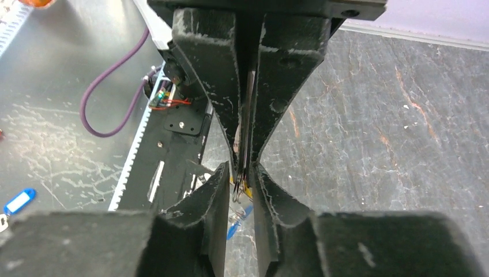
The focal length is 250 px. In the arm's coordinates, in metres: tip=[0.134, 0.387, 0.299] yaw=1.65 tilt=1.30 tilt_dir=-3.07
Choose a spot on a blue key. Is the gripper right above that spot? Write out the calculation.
Blue key: at (233, 229)
Where the gripper would land: (240, 171)
Offset right in the picture ≈ 0.000 m
Offset up in the picture ≈ -0.016 m
Picture right, in the arm's axes = (cos(yaw), sin(yaw)) = (cos(1.65), sin(1.65)) = (-0.079, 0.997)
Picture up, in the arm's axes = (-sin(yaw), cos(yaw)) = (-0.997, -0.079)
Move = offset right * picture right + offset up * picture up = 0.000 * (-0.079, 0.997) + (-0.016) * (-0.997, -0.079) = (0.016, 0.001) m
Target = tip + move = (0.134, 0.387) + (0.016, 0.001) = (0.150, 0.388) m
Length of the move = sqrt(0.016^2 + 0.001^2) = 0.016 m
Lined up (within 0.02 m)? 0.016 < 0.02, so yes
